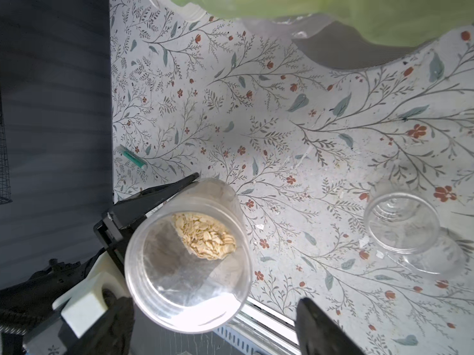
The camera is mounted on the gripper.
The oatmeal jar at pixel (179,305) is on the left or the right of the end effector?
Confirmed: left.

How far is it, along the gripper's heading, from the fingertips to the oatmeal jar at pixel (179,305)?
Close to 15 mm.

